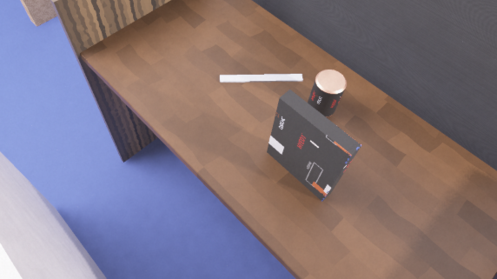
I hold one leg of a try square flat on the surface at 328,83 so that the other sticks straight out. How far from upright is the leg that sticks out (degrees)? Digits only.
0
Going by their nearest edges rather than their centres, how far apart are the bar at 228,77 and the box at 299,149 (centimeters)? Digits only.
19.7
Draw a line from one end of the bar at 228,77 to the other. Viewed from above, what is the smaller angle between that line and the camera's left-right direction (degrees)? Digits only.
4
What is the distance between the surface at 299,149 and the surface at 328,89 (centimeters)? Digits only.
18.6
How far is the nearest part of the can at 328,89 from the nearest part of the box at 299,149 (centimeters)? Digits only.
13.6
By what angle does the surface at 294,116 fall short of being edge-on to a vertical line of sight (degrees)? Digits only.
1
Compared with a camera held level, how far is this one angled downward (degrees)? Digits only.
59
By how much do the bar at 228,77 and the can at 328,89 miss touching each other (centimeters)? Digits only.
5.6
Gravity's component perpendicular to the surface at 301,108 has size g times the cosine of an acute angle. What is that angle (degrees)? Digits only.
1
